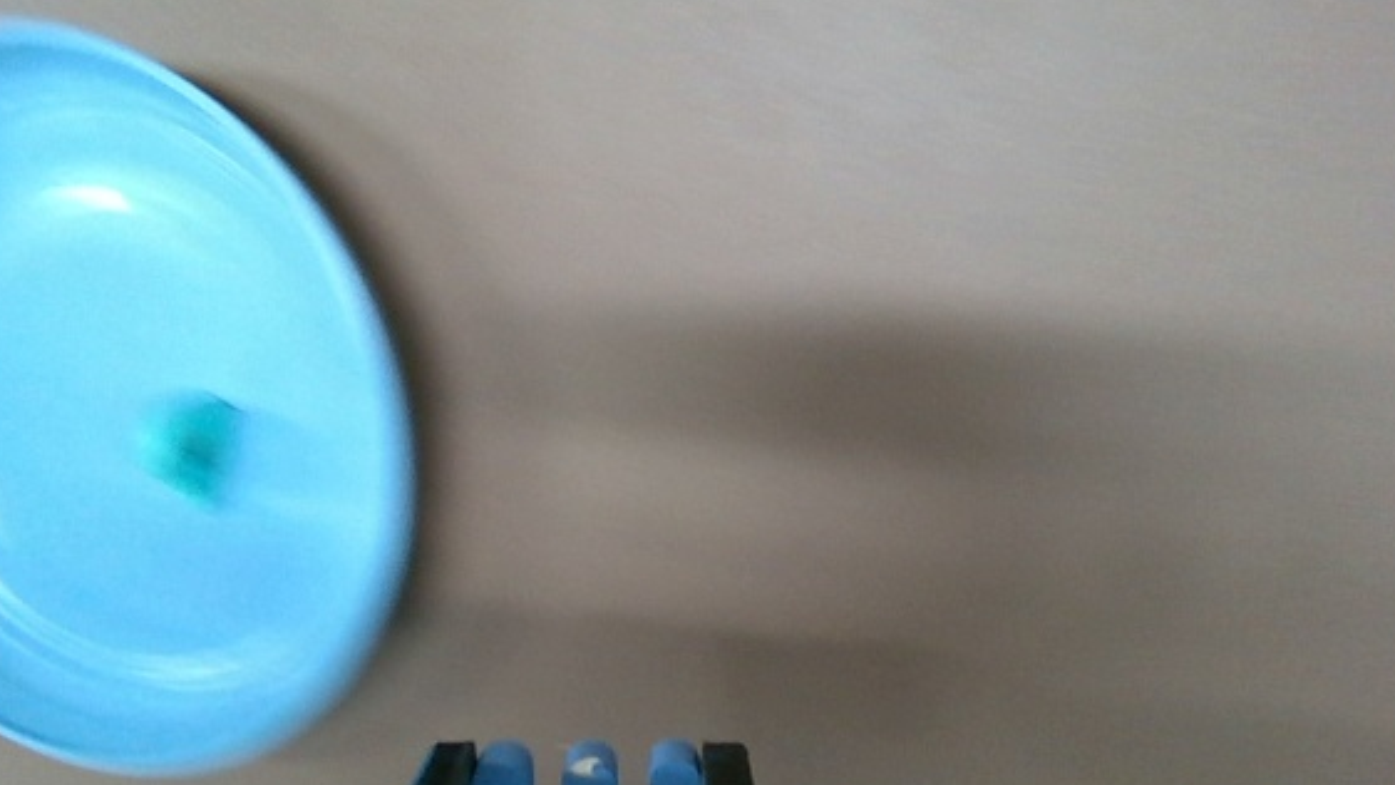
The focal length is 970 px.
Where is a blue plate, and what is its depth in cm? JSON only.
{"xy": [132, 483], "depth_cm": 27.2}
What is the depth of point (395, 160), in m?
0.237
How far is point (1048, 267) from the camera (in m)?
0.208
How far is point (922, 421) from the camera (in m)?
0.222
